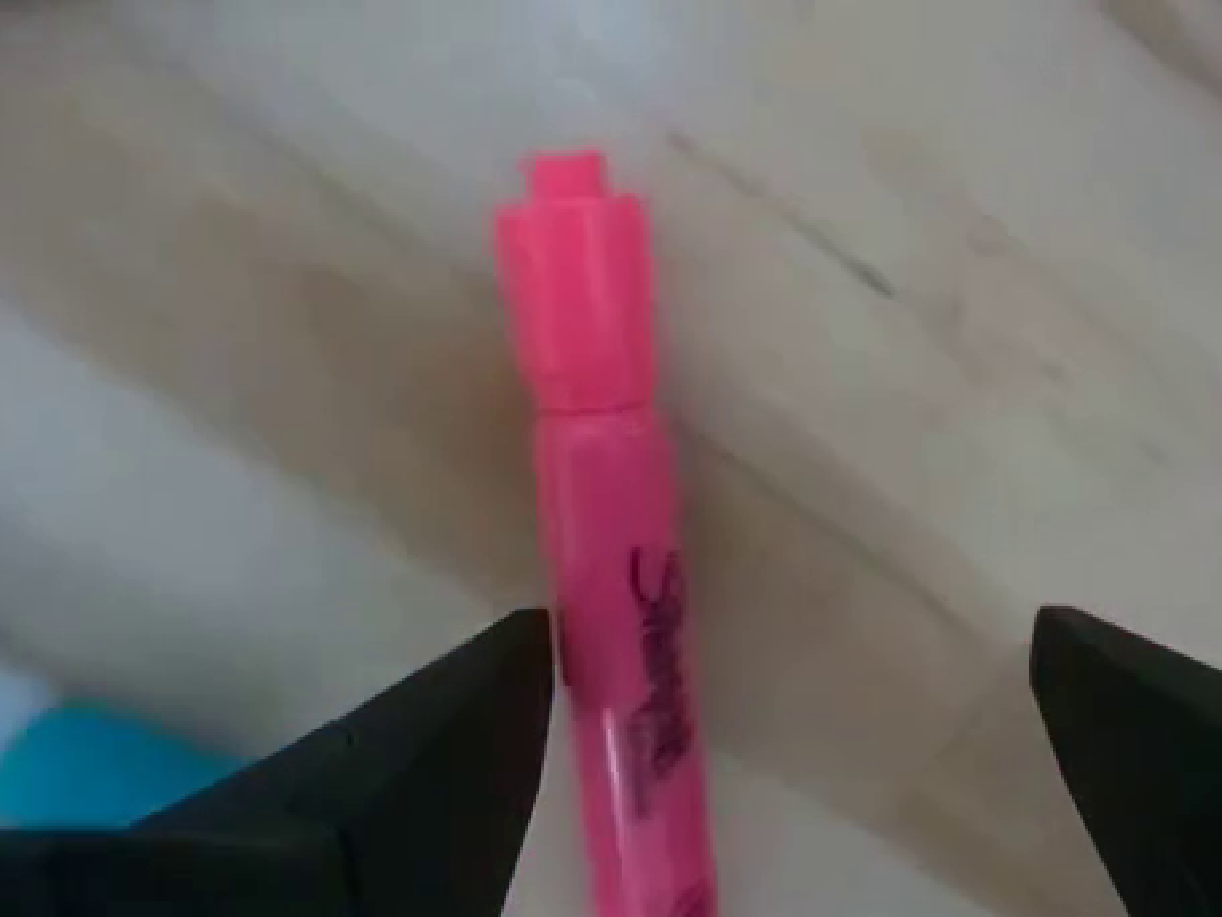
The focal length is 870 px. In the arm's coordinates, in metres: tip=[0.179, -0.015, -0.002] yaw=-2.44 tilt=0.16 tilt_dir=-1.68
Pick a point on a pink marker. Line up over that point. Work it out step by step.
Pink marker: at (606, 561)
Going straight down, the gripper lands at: (771, 591)
Offset right in the image ≈ -0.023 m
Offset up in the image ≈ 0.010 m
Image right, in the arm's axes = (cos(yaw), sin(yaw)) = (cos(-2.44), sin(-2.44)) = (-0.764, -0.645)
Image up, in the arm's axes = (-sin(yaw), cos(yaw)) = (0.645, -0.764)
Move = offset right × image right + offset up × image up = -0.023 × (-0.764, -0.645) + 0.010 × (0.645, -0.764) = (0.024, 0.007) m
Target = tip + move = (0.179, -0.015) + (0.024, 0.007) = (0.203, -0.008) m
Distance to move = √(0.024² + 0.007²) = 0.025 m
Lined up before moving (within 0.02 m)? 0.025 ≥ 0.02, so no
